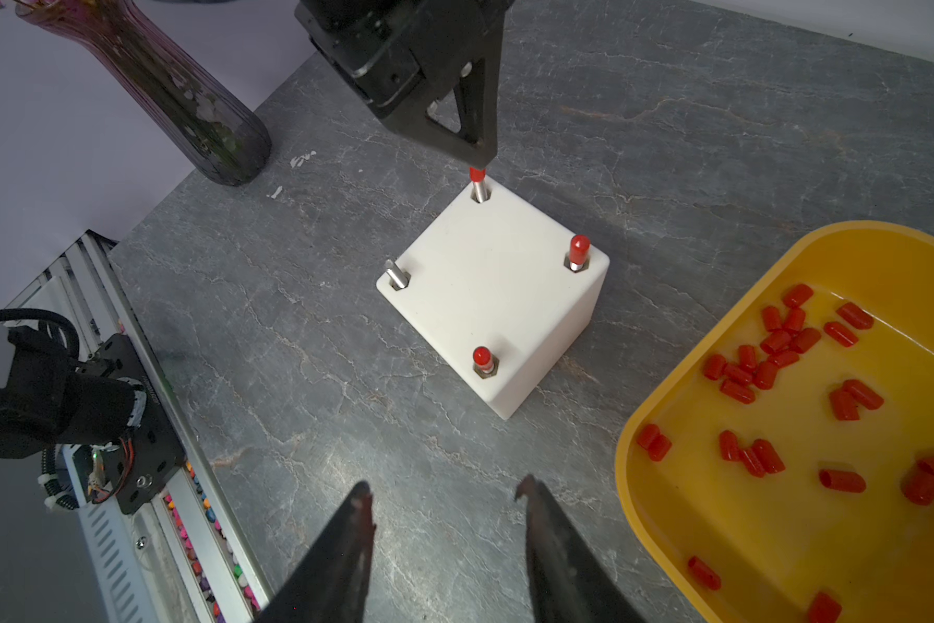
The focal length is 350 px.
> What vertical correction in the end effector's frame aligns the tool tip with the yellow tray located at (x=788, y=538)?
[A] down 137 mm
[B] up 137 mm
A
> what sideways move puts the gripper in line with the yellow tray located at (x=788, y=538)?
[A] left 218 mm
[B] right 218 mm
B
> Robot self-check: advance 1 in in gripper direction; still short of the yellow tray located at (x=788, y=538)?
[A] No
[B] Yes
B
